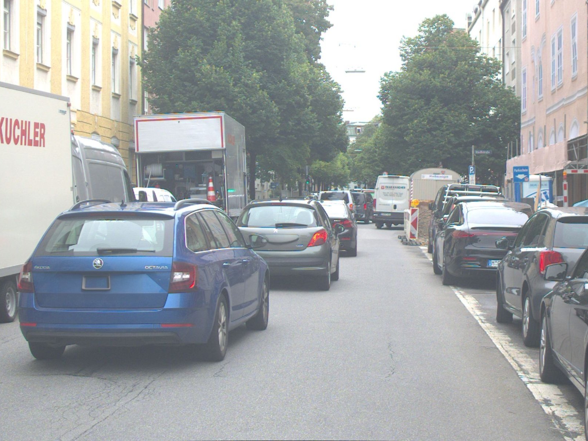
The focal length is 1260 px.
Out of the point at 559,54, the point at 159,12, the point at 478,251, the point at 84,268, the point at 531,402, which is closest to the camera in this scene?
the point at 531,402

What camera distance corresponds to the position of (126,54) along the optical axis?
2115 inches

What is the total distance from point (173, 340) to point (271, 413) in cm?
158

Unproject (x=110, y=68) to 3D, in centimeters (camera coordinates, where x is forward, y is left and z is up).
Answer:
(5022, 732, 602)

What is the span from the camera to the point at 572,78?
154 feet

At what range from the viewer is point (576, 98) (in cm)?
4642

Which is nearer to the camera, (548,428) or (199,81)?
(548,428)

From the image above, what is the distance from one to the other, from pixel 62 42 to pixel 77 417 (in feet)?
116

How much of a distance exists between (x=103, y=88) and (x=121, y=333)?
1547 inches

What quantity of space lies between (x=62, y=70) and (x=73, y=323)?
33.5 m

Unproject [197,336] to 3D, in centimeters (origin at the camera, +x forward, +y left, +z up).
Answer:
(1048, 80, -96)

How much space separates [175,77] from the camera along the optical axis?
5288 centimetres

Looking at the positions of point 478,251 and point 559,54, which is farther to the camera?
point 559,54

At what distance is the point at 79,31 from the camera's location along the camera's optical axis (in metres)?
44.9

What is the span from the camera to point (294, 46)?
53.5 m

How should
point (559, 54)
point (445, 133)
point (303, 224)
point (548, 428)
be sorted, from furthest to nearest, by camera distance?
point (445, 133), point (559, 54), point (303, 224), point (548, 428)

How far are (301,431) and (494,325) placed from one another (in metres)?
7.34

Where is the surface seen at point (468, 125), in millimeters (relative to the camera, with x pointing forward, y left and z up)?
(66569, -9190, 4998)

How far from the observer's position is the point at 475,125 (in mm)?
67232

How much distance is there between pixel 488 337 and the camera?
13.9 meters

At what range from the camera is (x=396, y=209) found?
6192cm

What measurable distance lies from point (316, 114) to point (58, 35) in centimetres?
2335

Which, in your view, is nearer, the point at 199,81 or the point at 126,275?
the point at 126,275
